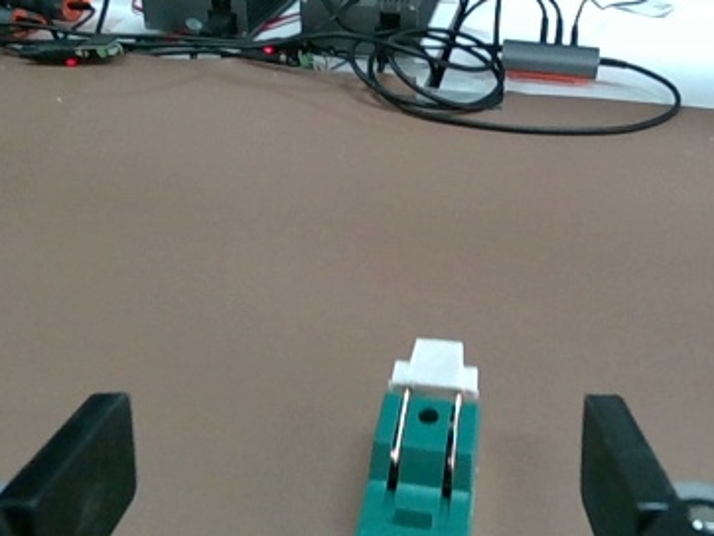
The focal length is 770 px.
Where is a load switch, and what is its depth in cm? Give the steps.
Location: (419, 505)
Edge pixels: (367, 479), (473, 488)
Size in the image = sqrt((473 - 367)^2 + (488 - 479)^2) = 106 px
Actual size ≈ 4.3 cm
Depth = focal length * actual size / size in the image = 770 * 4.3 / 106 = 31.2 cm
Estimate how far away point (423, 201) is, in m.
0.55
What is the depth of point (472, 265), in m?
0.48
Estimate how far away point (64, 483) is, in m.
0.12
